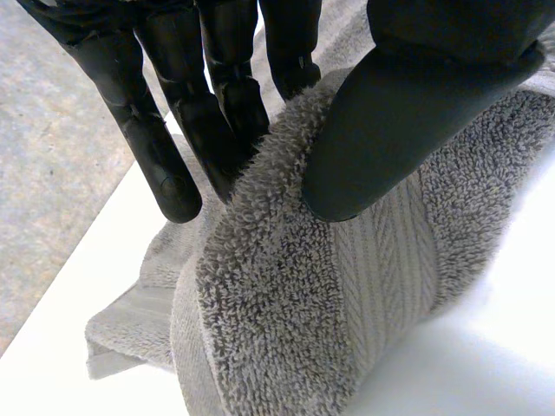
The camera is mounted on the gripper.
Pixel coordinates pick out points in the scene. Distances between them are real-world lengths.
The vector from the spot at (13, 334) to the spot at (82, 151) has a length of 12.8 in.
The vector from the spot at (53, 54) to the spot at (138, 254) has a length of 15.8 in.
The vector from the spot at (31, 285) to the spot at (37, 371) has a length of 7.9 in.
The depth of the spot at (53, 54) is 22.0 in.
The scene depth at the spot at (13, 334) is 21.7 in.
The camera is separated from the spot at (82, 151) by 23.5 in.
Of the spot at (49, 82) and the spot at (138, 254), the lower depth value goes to the spot at (138, 254).
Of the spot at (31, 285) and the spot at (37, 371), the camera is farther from the spot at (31, 285).
